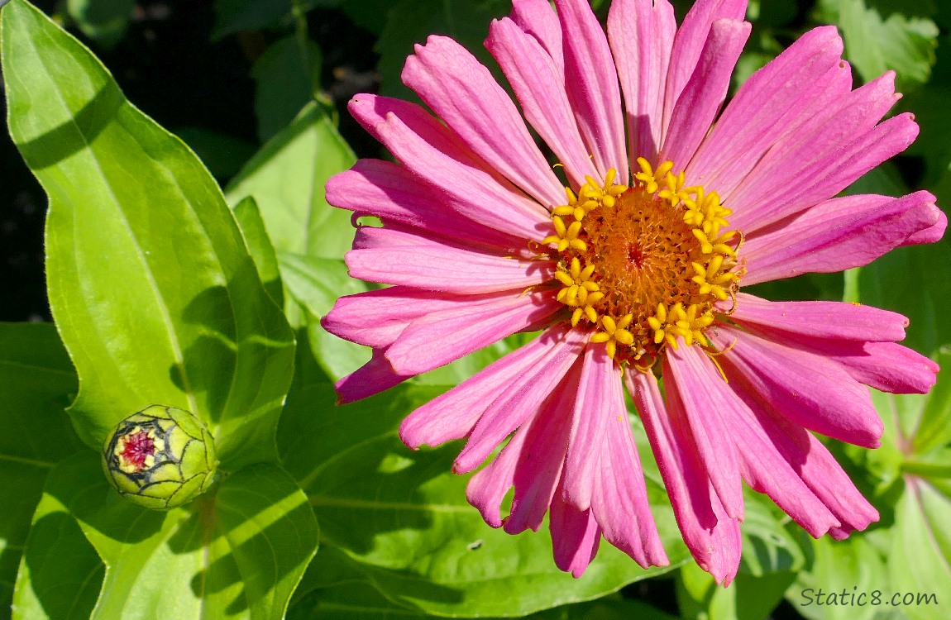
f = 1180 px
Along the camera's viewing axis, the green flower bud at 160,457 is 0.158 m out.
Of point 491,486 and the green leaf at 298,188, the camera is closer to point 491,486.
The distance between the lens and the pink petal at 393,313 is 0.151 m.
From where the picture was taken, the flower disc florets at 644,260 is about 0.167 m away.
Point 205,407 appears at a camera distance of 0.184 m.
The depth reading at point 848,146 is 0.155 m.
